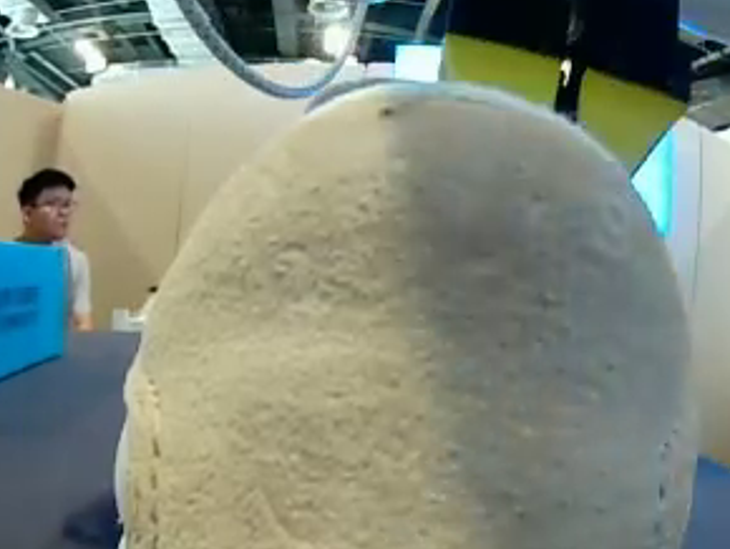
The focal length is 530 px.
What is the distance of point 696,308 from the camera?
7.325 ft

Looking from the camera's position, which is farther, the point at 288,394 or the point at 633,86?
the point at 633,86

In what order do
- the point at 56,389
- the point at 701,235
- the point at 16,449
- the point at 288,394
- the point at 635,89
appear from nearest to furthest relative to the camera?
1. the point at 288,394
2. the point at 635,89
3. the point at 16,449
4. the point at 56,389
5. the point at 701,235

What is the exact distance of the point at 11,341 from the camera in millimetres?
474

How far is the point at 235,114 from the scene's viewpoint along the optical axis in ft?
7.724

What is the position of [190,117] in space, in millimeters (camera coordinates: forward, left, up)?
(2381, 813, 785)

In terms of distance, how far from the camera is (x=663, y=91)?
0.257 feet

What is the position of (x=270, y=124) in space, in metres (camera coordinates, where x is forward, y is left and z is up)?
(2.333, 0.418, 0.694)

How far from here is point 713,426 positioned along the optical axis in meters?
2.288

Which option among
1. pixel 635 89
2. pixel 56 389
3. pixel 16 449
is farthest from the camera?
pixel 56 389

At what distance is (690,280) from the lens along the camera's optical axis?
222.3cm

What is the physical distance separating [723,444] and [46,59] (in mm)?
7087

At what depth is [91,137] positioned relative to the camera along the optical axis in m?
2.455

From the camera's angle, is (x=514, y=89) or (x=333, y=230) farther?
(x=514, y=89)

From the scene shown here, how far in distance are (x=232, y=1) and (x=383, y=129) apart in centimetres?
568.6

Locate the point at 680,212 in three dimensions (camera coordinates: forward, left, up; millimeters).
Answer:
(2211, -1467, 378)

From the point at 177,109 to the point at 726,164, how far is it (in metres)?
2.758

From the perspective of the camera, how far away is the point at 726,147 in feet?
7.710

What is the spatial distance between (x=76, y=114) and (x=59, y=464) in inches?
110.66

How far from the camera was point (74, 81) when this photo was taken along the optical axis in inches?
205.15

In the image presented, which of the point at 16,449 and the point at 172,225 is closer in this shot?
the point at 16,449

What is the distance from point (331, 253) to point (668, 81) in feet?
0.226

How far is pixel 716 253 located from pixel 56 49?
6.336m
